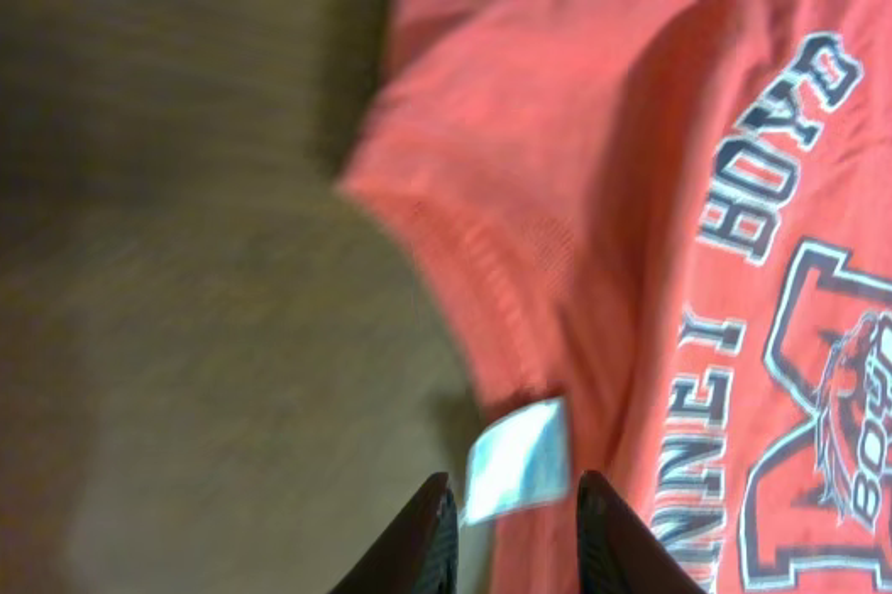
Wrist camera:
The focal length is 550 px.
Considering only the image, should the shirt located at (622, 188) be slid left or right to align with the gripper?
left

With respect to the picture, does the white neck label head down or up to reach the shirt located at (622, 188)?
up

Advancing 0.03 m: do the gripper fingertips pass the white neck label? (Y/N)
N

